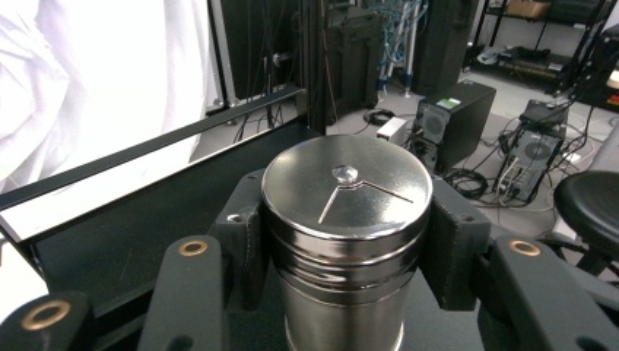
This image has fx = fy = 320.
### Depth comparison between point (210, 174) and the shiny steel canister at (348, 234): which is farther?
point (210, 174)

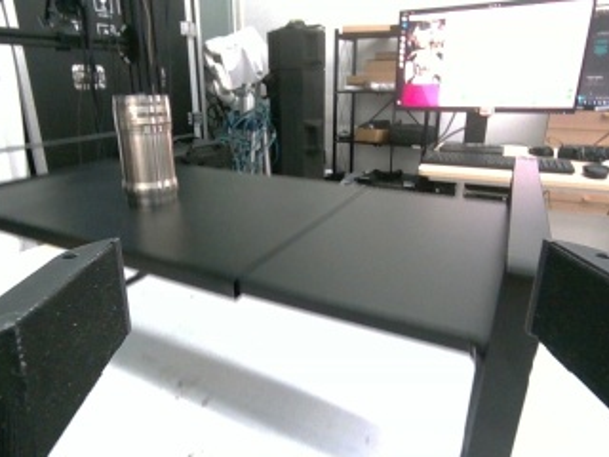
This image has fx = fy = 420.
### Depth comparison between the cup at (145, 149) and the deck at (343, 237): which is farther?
the cup

